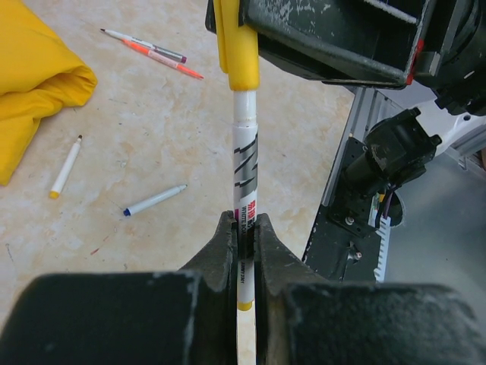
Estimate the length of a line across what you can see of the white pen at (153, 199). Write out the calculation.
Actual size ≈ 8.4 cm
Opposite edges: (124, 213), (187, 185)
Size in the image = √((187 - 124)² + (213 - 185)²) = 69 px
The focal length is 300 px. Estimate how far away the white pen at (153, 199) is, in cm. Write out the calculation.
Depth = focal length · actual size / size in the image = 300 · 8.4 / 69 = 36.5 cm
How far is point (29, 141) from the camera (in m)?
0.316
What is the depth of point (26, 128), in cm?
30.8
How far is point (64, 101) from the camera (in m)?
0.358
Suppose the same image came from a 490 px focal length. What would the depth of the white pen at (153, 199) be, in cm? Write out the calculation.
Depth = focal length · actual size / size in the image = 490 · 8.4 / 69 = 59.7 cm
